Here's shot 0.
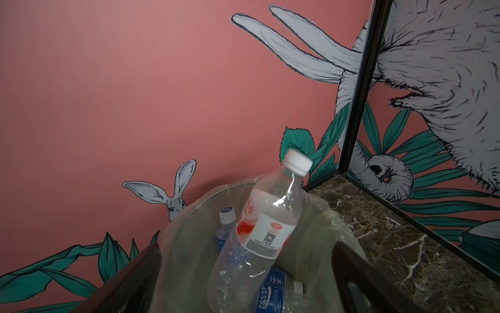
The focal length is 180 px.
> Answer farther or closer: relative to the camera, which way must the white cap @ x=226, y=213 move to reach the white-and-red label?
closer
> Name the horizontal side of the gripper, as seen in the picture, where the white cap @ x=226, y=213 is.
left
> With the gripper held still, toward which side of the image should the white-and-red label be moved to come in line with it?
left
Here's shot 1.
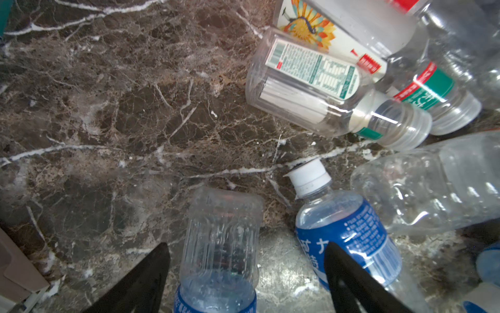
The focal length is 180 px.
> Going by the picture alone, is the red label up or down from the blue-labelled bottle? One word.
up
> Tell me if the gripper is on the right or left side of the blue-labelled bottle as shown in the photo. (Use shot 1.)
left
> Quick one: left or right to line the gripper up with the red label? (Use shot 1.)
right
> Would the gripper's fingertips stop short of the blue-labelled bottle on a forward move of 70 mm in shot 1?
no
